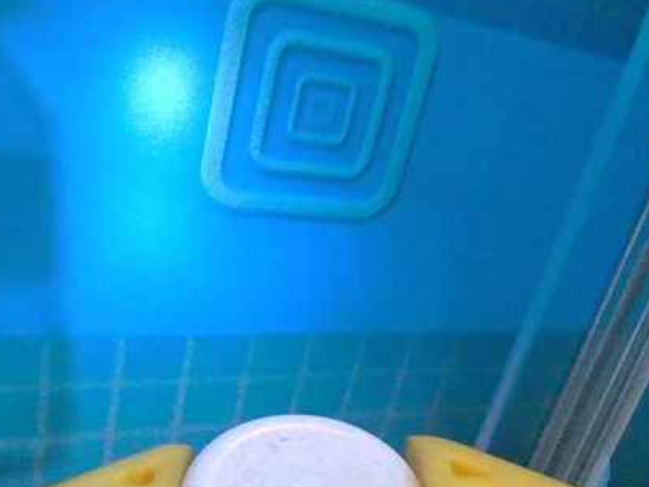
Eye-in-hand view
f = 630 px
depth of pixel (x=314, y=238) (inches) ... 13.8
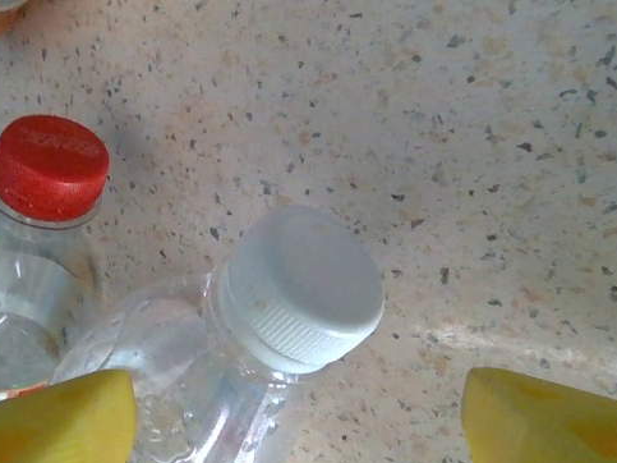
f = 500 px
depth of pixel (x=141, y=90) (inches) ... 6.2
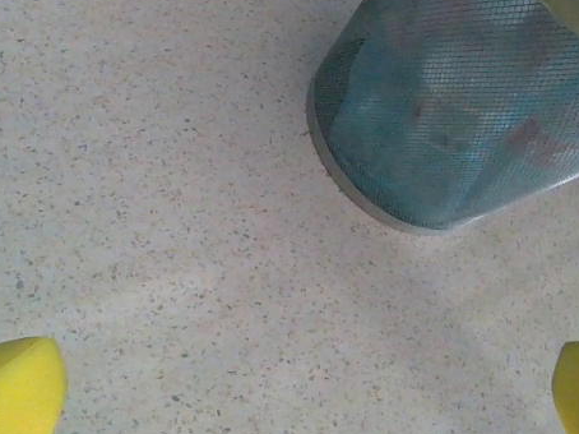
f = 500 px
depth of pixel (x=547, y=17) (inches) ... 10.2
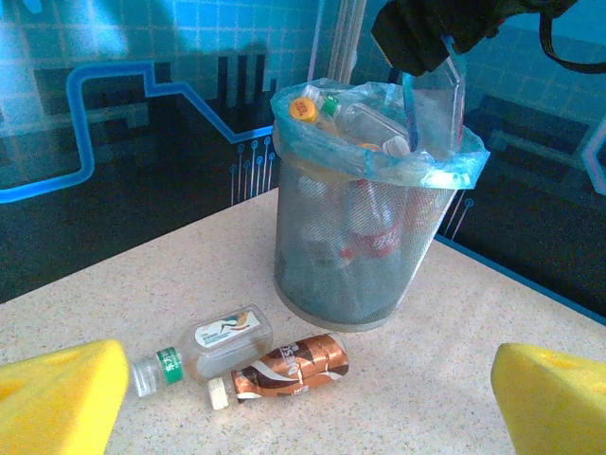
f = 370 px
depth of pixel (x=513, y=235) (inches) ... 28.6
